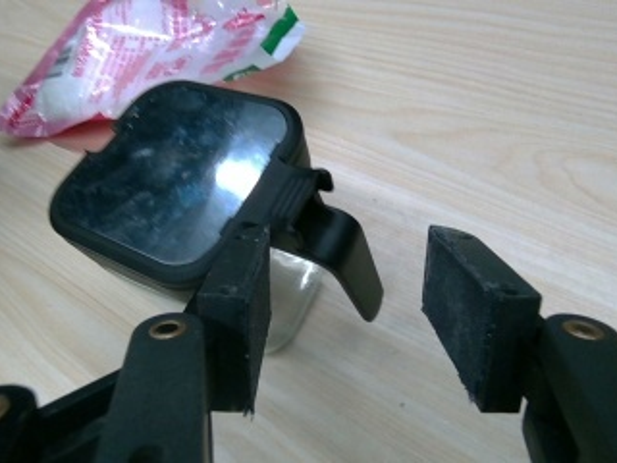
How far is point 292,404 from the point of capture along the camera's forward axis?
17.6cm

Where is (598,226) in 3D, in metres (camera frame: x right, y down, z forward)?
(0.134, -0.002, 0.191)

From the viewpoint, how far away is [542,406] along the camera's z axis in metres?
0.067

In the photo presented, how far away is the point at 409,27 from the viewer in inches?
11.33

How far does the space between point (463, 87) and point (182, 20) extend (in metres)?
0.189

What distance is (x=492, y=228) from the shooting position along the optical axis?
20.0 centimetres

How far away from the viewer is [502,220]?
20.1 centimetres

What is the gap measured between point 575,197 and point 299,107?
16.3cm

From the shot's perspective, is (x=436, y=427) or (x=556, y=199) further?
(x=556, y=199)

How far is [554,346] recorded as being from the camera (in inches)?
2.50

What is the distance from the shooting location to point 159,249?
121mm

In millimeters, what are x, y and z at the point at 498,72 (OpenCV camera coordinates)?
(115, -96, 251)

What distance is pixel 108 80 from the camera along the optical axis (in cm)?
27.8

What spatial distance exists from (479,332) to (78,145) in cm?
29.5

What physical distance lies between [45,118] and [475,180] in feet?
0.929

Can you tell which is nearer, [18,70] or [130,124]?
[130,124]

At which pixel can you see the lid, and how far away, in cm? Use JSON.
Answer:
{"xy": [174, 182], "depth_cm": 13.2}

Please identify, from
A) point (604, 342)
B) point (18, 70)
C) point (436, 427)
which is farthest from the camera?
point (18, 70)
